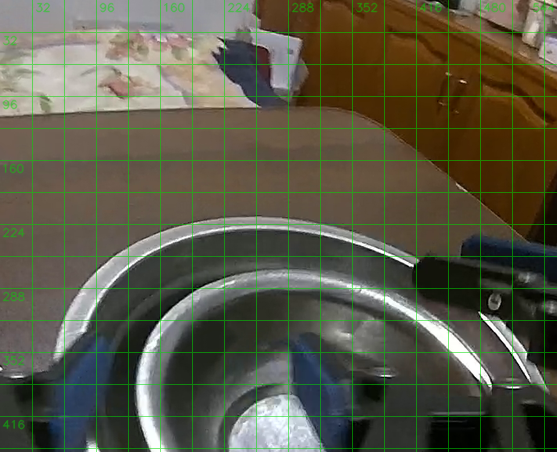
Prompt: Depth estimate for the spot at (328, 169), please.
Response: 0.44 metres

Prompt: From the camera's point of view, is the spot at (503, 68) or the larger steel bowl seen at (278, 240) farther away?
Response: The spot at (503, 68)

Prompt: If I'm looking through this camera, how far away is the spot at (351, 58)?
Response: 1.83 metres

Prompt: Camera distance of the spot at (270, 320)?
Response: 0.20 metres

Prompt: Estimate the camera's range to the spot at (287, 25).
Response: 2.10 metres

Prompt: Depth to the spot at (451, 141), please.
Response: 1.52 metres

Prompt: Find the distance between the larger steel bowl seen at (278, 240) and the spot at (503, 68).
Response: 1.33 metres

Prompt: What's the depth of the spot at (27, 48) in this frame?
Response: 1.24 metres

